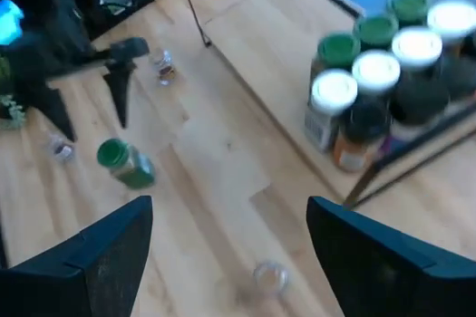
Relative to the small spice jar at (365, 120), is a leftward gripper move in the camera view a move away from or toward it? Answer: Away from.
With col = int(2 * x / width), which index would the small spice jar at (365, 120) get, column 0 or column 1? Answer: Column 1.
